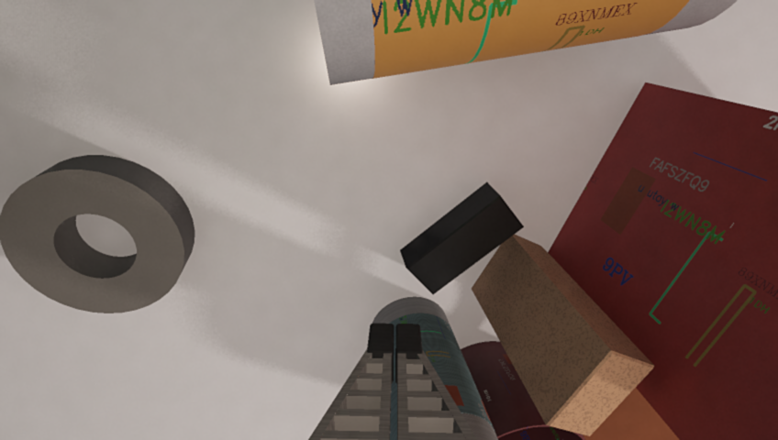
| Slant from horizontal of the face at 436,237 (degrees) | 89 |
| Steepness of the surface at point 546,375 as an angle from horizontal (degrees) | 90 |
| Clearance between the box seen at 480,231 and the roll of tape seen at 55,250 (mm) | 103 |
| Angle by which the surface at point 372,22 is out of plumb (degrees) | 63 |
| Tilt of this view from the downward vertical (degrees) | 28 |
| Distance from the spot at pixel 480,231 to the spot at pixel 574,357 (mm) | 71 |
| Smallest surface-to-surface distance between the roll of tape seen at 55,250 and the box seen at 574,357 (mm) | 151 |
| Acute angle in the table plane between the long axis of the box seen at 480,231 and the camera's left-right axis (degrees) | 39 |
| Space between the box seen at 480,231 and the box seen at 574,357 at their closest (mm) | 10 |
